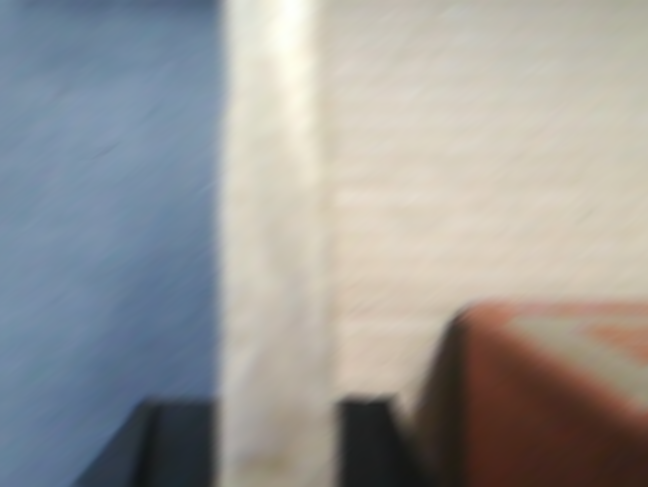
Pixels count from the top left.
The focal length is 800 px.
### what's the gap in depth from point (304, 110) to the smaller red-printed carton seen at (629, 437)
Approximately 8.6 centimetres

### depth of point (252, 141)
Approximately 7.3 centimetres

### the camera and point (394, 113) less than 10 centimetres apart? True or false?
False

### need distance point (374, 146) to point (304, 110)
Approximately 17.6 centimetres

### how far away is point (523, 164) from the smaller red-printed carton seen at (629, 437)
Approximately 11.5 centimetres

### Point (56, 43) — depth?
Approximately 80.5 centimetres

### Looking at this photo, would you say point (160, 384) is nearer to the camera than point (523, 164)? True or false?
False

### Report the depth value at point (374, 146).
Approximately 24.8 centimetres

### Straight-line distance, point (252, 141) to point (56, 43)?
Approximately 80.4 centimetres

